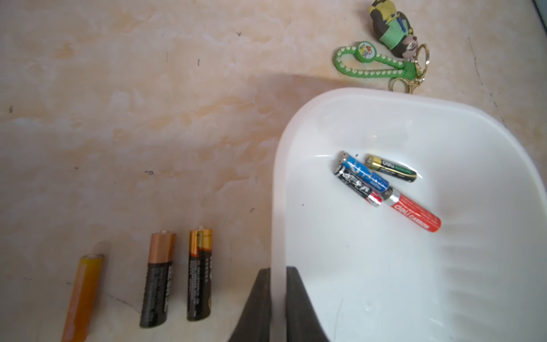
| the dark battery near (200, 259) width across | 0.013 meters. |
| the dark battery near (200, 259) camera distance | 0.120 meters. |
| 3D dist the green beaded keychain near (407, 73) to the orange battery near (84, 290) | 0.307 meters. |
